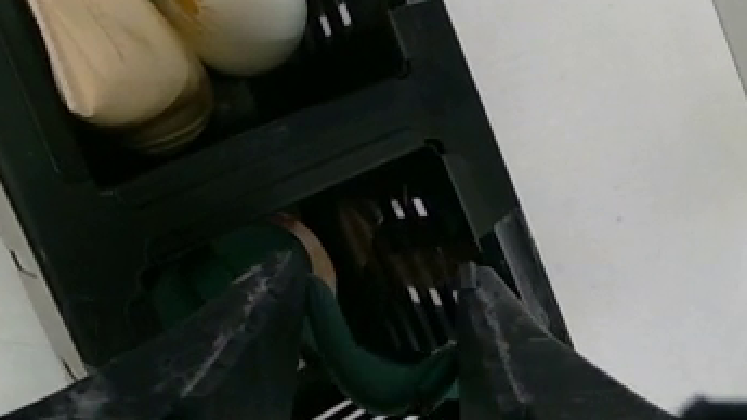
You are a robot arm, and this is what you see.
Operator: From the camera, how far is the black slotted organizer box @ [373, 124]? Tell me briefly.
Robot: The range from the camera to the black slotted organizer box @ [373, 124] is 0.193 m.
